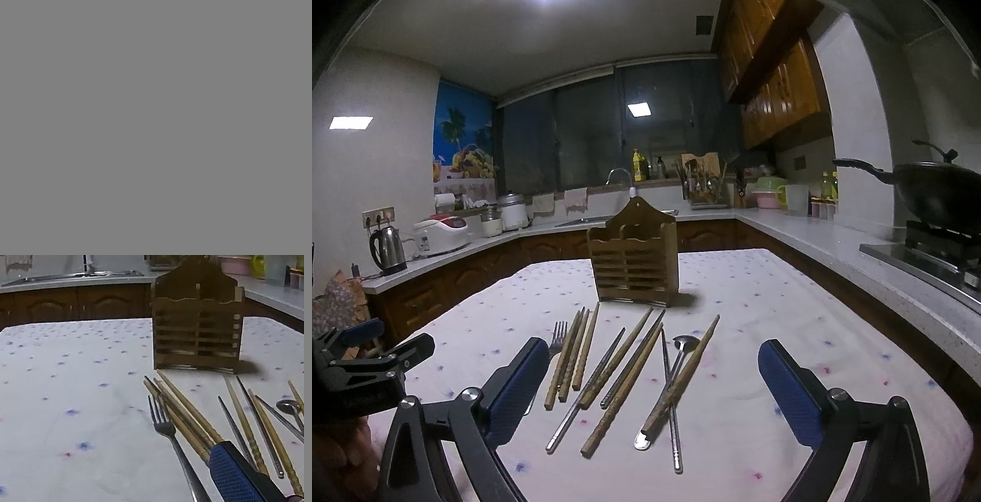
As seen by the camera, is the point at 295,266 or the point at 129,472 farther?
the point at 295,266

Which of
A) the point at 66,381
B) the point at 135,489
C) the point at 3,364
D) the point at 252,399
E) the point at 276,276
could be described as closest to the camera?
the point at 135,489

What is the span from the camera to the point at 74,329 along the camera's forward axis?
2.181 feet

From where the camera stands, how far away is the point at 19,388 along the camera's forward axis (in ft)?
1.229

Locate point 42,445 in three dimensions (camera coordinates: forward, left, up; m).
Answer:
(0.266, 0.110, -0.071)

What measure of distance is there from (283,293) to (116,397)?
921 millimetres

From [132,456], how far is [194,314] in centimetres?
24.3

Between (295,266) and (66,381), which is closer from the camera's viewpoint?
(66,381)

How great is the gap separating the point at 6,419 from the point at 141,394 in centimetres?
17.8

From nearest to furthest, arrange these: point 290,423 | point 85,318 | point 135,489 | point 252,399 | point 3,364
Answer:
point 135,489 < point 290,423 < point 252,399 < point 3,364 < point 85,318

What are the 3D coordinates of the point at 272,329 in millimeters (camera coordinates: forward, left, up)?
(690, -324, 124)

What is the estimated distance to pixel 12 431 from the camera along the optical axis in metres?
0.282

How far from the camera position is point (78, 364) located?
0.466m

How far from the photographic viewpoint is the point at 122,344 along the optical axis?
0.561 metres

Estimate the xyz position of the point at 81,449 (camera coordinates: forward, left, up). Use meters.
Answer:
(0.268, 0.068, -0.072)

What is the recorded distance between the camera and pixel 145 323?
713 millimetres

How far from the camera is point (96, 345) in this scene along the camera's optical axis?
22.01 inches

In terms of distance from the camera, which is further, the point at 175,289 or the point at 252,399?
the point at 175,289

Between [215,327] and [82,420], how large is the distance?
24.4cm

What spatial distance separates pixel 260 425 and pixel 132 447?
6.03 inches

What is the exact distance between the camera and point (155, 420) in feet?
1.061

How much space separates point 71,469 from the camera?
24.1cm

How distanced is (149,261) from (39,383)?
61.87 inches
